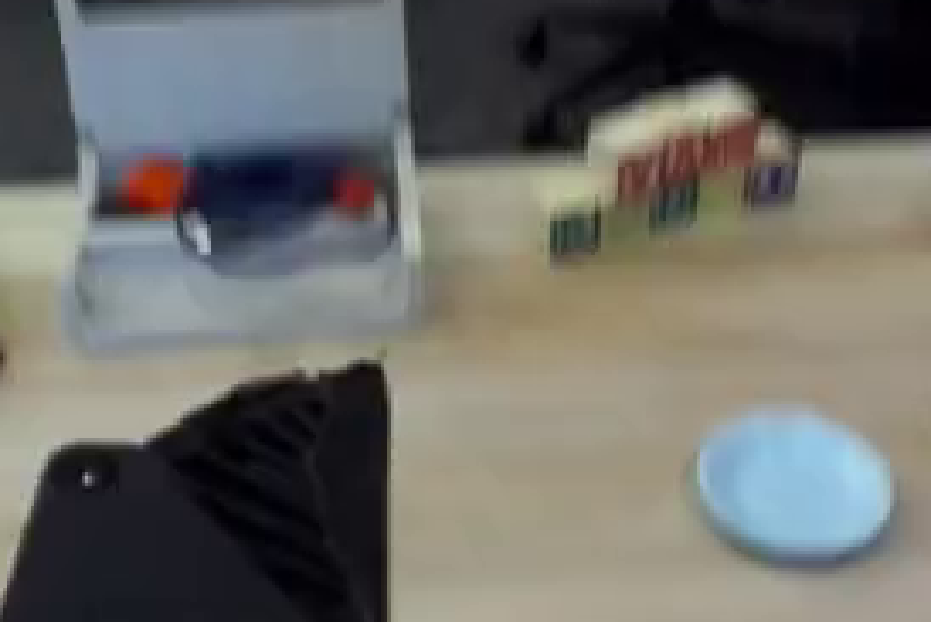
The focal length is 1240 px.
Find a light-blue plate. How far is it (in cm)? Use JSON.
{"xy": [789, 487], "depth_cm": 52.7}
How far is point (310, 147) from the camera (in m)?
0.686
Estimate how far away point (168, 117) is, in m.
0.675
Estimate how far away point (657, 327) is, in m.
0.620
